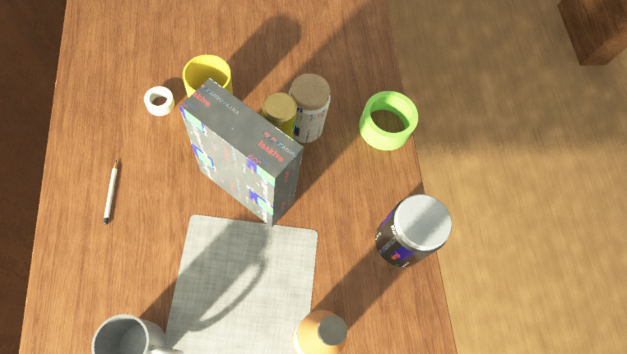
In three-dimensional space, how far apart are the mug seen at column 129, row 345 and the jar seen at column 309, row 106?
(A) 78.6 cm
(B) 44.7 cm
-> (B)
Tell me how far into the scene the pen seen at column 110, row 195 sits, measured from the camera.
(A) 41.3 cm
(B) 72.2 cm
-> (B)
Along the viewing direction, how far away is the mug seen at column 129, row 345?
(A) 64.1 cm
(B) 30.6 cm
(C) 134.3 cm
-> (A)
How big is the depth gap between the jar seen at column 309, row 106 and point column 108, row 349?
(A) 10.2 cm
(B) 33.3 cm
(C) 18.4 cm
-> (A)
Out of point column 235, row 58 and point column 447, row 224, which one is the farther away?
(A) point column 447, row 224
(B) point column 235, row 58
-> (B)
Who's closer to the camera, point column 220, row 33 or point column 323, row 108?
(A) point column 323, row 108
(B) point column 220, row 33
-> (A)
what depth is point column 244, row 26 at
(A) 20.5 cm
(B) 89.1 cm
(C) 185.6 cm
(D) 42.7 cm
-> (B)
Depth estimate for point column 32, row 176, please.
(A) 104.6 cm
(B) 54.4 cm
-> (A)
